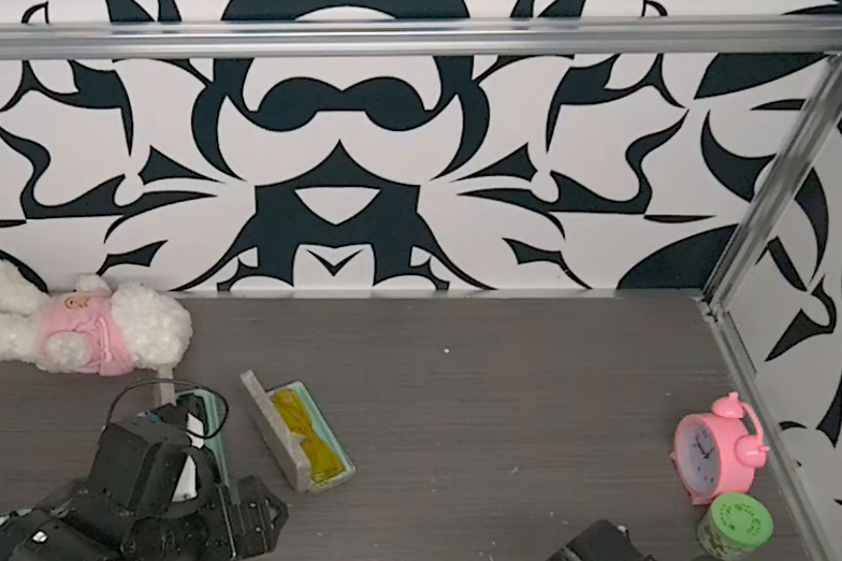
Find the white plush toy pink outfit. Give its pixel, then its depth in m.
(118, 328), 1.071 m
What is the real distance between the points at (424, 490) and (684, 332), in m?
0.522
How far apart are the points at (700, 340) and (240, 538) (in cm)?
85.9
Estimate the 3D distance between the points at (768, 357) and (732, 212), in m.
0.213
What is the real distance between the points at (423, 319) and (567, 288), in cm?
23.3
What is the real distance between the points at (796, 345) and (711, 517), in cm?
31.9
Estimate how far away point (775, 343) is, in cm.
114.4
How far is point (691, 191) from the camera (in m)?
1.139
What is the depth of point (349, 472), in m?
1.019
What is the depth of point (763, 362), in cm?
117.5
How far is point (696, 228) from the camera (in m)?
1.187
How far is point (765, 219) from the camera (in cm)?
113.6
